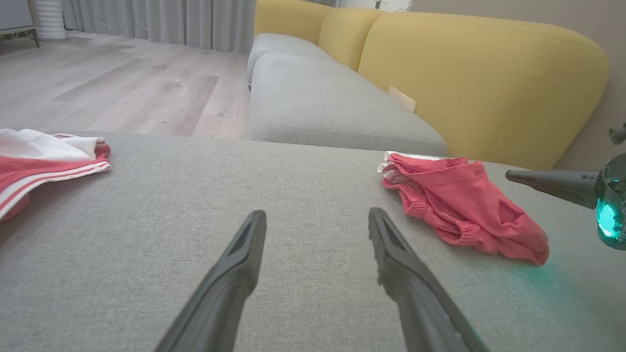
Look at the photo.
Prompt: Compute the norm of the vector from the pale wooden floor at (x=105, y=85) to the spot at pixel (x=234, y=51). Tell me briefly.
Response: Straight-line distance, the pale wooden floor at (x=105, y=85) to the spot at pixel (x=234, y=51): 218.1 cm.

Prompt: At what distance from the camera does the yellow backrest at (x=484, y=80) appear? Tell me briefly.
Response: From where the picture was taken, the yellow backrest at (x=484, y=80) is about 73.6 cm away.

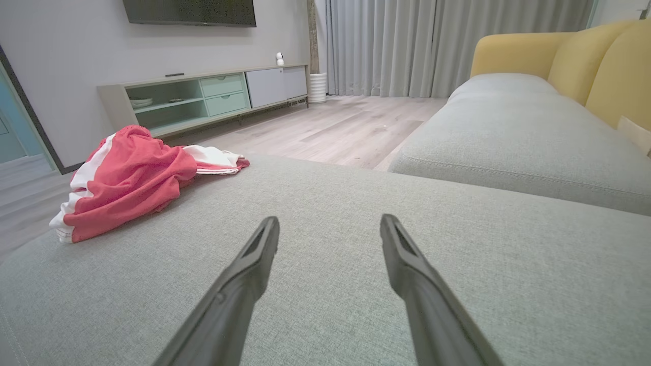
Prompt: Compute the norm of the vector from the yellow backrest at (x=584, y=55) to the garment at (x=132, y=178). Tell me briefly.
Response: Straight-line distance, the yellow backrest at (x=584, y=55) to the garment at (x=132, y=178): 191.3 cm.

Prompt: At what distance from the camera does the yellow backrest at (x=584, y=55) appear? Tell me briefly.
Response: From where the picture was taken, the yellow backrest at (x=584, y=55) is about 117.3 cm away.

